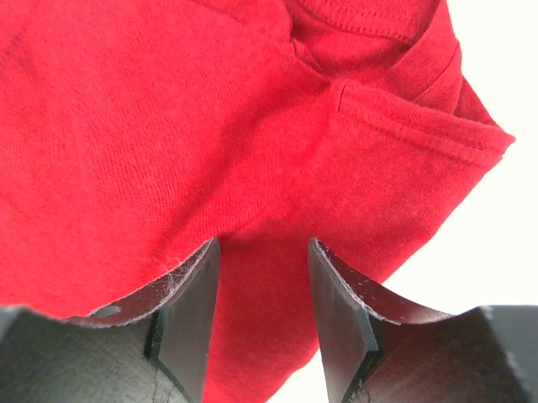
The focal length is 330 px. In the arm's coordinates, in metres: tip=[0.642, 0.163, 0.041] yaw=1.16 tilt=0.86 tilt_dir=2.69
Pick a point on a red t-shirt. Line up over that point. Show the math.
Red t-shirt: pixel (266, 125)
Going straight down, the gripper lands at: (262, 245)
Error right in the picture ~ 0.002 m
Error up in the picture ~ 0.056 m
Picture right, in the arm's axes = (cos(yaw), sin(yaw)) = (cos(1.16), sin(1.16)) = (0.399, 0.917)
Picture up, in the arm's axes = (-sin(yaw), cos(yaw)) = (-0.917, 0.399)
Move = error right * picture right + error up * picture up = 0.002 * (0.399, 0.917) + 0.056 * (-0.917, 0.399) = (-0.051, 0.024) m
Goal = tip + move = (0.642, 0.163) + (-0.051, 0.024) = (0.591, 0.187) m
Distance to move = sqrt((-0.051)**2 + 0.024**2) = 0.056 m
Already lined up (within 0.02 m)? 0.056 >= 0.02, so no
